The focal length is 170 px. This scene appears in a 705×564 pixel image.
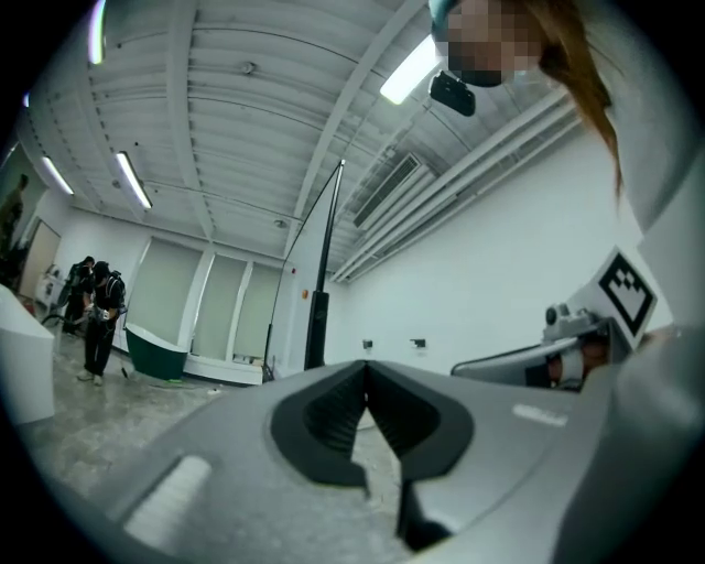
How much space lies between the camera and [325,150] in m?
1.324

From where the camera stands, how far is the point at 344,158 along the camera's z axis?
4.935ft

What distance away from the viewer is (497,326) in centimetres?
112.7

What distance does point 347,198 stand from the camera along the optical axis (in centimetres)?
184.1

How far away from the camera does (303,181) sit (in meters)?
1.777

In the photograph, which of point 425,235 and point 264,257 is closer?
point 425,235

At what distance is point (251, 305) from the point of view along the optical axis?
2.890 metres

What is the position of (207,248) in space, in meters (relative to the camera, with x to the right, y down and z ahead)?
(-3.034, -0.644, 2.650)

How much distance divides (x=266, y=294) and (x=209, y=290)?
112.7 centimetres

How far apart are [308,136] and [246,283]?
2778 millimetres

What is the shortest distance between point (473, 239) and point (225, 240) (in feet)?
13.115

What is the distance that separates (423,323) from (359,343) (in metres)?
1.413

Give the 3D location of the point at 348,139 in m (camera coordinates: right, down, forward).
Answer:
(-0.089, -1.354, 1.310)

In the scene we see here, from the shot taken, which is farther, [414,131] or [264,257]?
[264,257]

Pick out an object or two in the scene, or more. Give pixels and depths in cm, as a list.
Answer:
- whiteboard [315,321]: 31.3 cm

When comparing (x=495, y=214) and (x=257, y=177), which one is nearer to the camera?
(x=495, y=214)

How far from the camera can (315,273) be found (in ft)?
1.348

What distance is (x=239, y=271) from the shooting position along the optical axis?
2957mm
